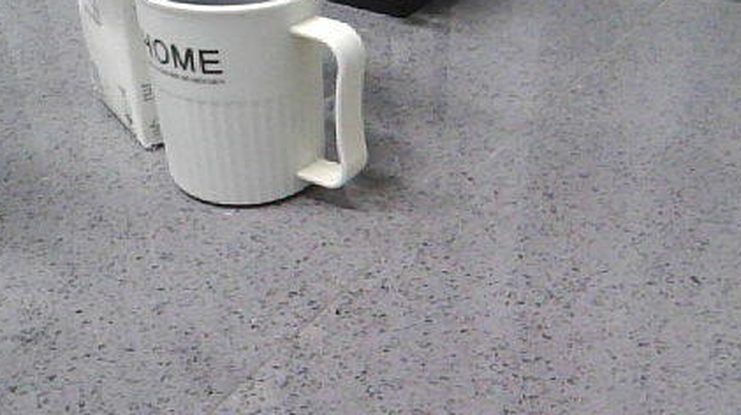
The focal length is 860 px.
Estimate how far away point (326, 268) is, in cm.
35.8
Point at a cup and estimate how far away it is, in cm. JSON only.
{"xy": [234, 29], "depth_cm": 33.6}
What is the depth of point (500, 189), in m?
0.414
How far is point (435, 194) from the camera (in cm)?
40.8
